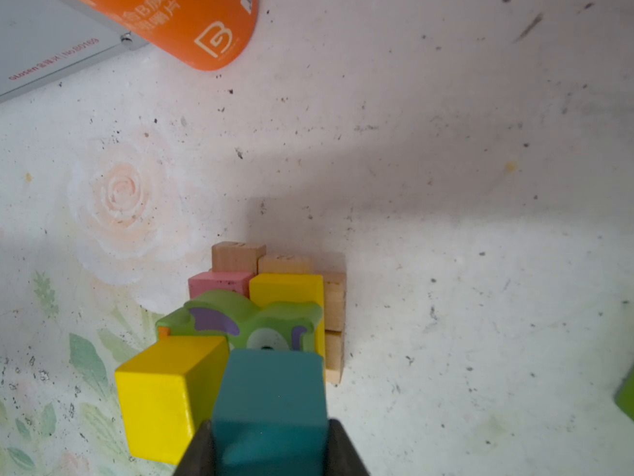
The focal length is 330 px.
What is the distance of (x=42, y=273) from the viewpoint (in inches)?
8.71

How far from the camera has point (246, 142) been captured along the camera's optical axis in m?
0.175

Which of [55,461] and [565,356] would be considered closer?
[565,356]

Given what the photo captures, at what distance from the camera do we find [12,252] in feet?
0.740

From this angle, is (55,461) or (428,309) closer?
(428,309)

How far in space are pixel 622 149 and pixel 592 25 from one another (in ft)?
0.148

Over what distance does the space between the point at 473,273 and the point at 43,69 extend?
0.259 metres

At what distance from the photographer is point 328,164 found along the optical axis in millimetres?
168

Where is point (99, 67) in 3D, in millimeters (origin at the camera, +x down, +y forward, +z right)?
(-99, 188, -135)

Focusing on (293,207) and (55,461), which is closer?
(293,207)

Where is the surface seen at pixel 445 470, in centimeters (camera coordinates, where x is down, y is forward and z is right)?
(11.3, 17.7, 6.5)

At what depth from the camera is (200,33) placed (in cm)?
13.7

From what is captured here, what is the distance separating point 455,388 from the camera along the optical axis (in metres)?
0.170

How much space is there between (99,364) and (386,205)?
22.8 centimetres

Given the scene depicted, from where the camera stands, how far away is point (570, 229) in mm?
153

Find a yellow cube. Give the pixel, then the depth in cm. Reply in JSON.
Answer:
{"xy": [166, 402], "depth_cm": 9.6}

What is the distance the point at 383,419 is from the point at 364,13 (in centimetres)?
18.9

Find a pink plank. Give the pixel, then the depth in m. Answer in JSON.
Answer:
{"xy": [218, 284], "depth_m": 0.141}

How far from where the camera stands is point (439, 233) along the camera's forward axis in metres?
0.162
